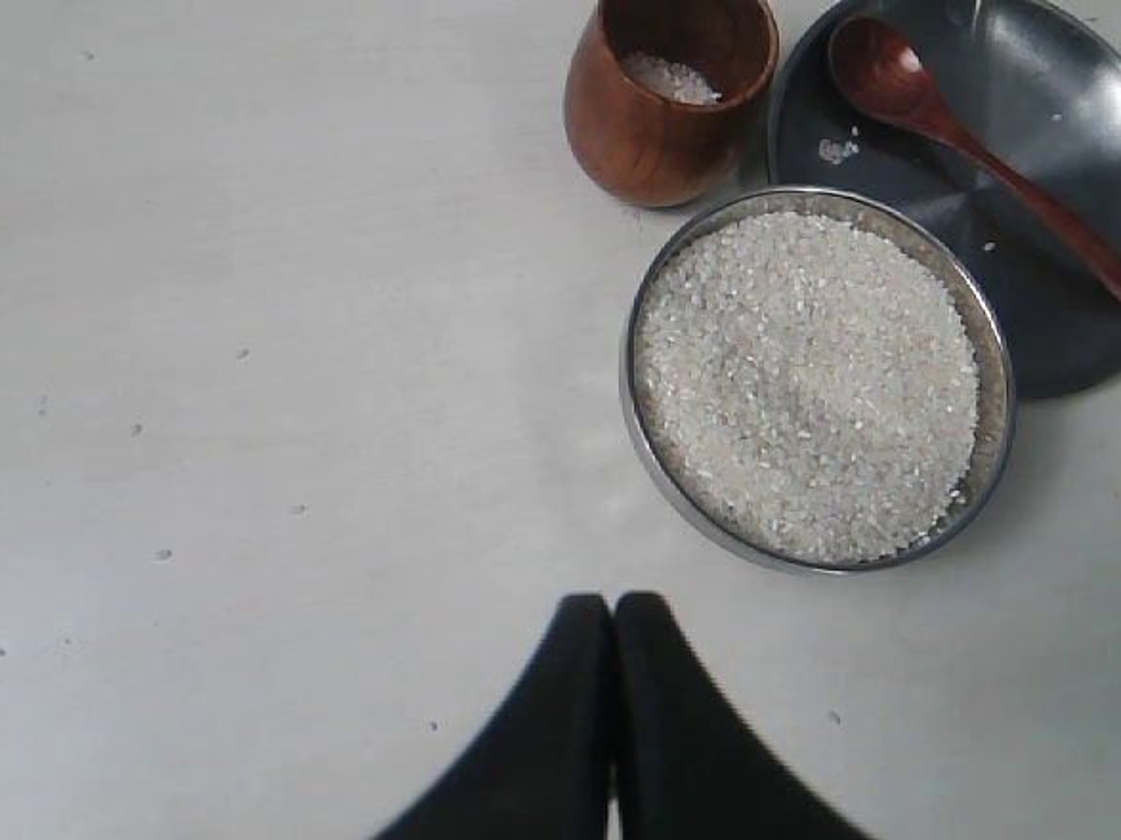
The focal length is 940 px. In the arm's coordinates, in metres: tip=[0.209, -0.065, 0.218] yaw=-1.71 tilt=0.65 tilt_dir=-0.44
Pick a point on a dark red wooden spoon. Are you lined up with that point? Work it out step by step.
Dark red wooden spoon: at (877, 67)
Spot straight below the gripper: (465, 662)
Error right in the image ≈ 0.171 m
Error up in the image ≈ 0.257 m
Image right, in the arm's axes = (cos(yaw), sin(yaw)) = (cos(-1.71), sin(-1.71)) = (-0.139, -0.990)
Image up, in the arm's axes = (-sin(yaw), cos(yaw)) = (0.990, -0.139)
Move = error right × image right + error up × image up = 0.171 × (-0.139, -0.990) + 0.257 × (0.990, -0.139) = (0.231, -0.205) m
New position = tip + move = (0.209, -0.065) + (0.231, -0.205) = (0.440, -0.270) m
Length of the move = √(0.231² + (-0.205)²) = 0.309 m
Lined up (within 0.02 m)? 0.309 ≥ 0.02, so no
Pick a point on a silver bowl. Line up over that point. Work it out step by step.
Silver bowl: at (864, 214)
Spot straight below the gripper: (465, 662)
Error right in the image ≈ 0.133 m
Error up in the image ≈ 0.159 m
Image right, in the arm's axes = (cos(yaw), sin(yaw)) = (cos(-1.71), sin(-1.71)) = (-0.139, -0.990)
Image up, in the arm's axes = (-sin(yaw), cos(yaw)) = (0.990, -0.139)
Move = error right × image right + error up × image up = 0.133 × (-0.139, -0.990) + 0.159 × (0.990, -0.139) = (0.139, -0.154) m
New position = tip + move = (0.209, -0.065) + (0.139, -0.154) = (0.348, -0.219) m
Length of the move = √(0.139² + (-0.154)²) = 0.207 m
Lined up to begin with (within 0.02 m)? 0.207 ≥ 0.02, so no
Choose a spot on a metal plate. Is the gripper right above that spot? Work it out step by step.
Metal plate: at (1026, 75)
Spot straight below the gripper: (465, 662)
Error right in the image ≈ 0.249 m
Error up in the image ≈ 0.267 m
Image right, in the arm's axes = (cos(yaw), sin(yaw)) = (cos(-1.71), sin(-1.71)) = (-0.139, -0.990)
Image up, in the arm's axes = (-sin(yaw), cos(yaw)) = (0.990, -0.139)
Move = error right × image right + error up × image up = 0.249 × (-0.139, -0.990) + 0.267 × (0.990, -0.139) = (0.230, -0.284) m
New position = tip + move = (0.209, -0.065) + (0.230, -0.284) = (0.439, -0.349) m
Length of the move = √(0.230² + (-0.284)²) = 0.365 m
Lined up (within 0.02 m)? 0.365 ≥ 0.02, so no
